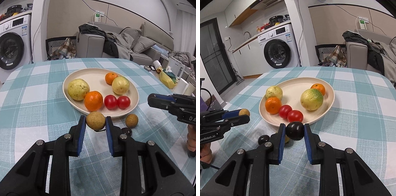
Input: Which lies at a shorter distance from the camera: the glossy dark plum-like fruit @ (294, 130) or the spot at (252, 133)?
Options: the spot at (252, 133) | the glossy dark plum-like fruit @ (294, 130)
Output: the glossy dark plum-like fruit @ (294, 130)
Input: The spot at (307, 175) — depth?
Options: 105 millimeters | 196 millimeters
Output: 105 millimeters
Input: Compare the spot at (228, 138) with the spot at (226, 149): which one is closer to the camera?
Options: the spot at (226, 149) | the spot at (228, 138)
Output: the spot at (226, 149)
